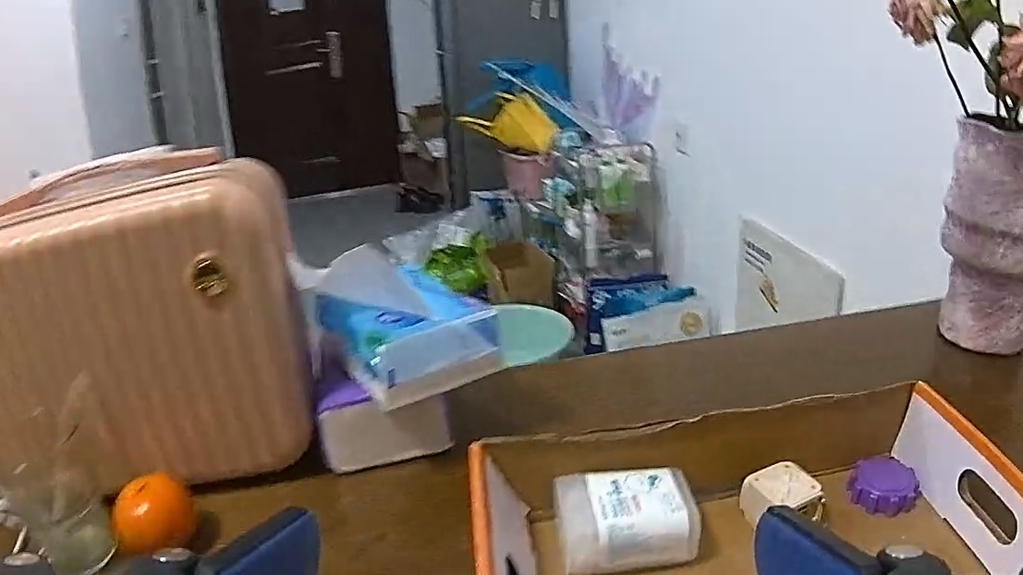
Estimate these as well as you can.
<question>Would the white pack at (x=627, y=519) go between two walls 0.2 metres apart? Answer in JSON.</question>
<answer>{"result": true}</answer>
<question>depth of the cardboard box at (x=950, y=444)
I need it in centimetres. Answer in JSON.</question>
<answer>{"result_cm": 40.9}</answer>
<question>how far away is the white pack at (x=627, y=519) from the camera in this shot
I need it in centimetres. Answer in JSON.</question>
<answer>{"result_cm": 39.0}</answer>
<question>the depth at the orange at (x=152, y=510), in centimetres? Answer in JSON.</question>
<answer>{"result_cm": 40.7}</answer>
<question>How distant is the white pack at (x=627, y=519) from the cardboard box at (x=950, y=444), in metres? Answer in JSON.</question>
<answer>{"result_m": 0.233}</answer>
